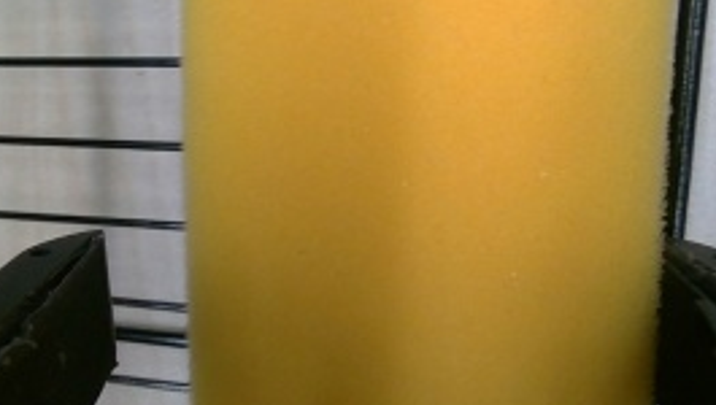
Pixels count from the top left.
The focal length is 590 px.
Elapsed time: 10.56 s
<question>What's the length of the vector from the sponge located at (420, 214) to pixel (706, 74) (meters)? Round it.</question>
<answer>about 0.10 m</answer>
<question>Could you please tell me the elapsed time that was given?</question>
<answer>10.56 s</answer>
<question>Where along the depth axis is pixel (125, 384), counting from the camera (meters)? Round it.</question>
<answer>about 0.16 m</answer>
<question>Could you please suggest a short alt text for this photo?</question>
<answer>Close-up between dark gripper fingers</answer>
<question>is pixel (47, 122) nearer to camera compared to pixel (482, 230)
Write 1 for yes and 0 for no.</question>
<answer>0</answer>
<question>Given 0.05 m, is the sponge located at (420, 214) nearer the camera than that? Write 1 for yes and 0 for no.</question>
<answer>0</answer>
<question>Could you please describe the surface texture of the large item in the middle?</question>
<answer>Fine-grained and foam-like</answer>
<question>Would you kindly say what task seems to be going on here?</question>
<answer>The gripper seems to be picking up or placing a yellow-orange, sponge-like object.</answer>
